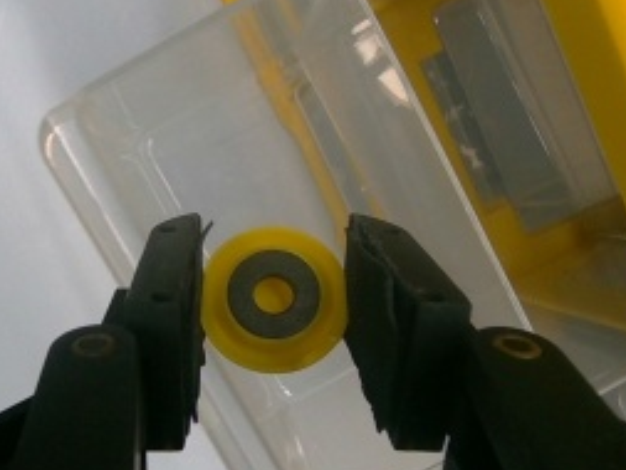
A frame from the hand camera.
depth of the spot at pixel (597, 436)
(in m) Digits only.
0.059

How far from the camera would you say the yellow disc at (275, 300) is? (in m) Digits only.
0.090

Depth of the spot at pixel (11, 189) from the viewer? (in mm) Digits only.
375

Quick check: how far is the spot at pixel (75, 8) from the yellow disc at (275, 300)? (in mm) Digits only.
376

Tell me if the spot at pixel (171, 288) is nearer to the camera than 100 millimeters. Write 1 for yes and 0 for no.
1

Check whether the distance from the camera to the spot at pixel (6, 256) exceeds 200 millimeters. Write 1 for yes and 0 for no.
1

